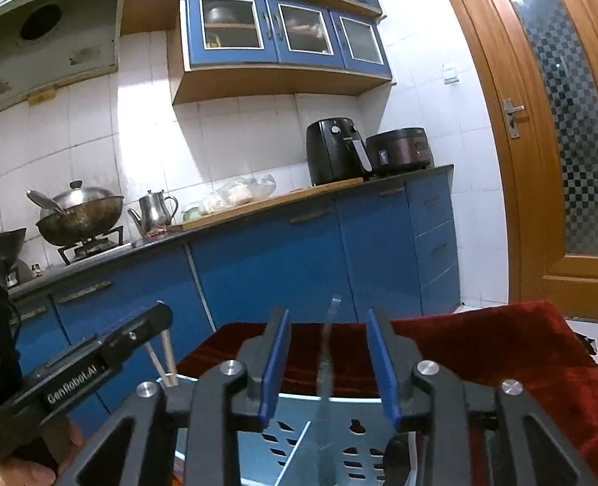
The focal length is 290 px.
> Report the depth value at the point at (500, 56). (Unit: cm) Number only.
83.8
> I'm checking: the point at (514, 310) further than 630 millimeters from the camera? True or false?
False.
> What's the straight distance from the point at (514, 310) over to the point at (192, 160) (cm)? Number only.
120.1
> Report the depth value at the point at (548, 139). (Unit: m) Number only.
0.806
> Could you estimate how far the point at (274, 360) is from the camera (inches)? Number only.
3.5
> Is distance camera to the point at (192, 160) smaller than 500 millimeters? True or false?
False.
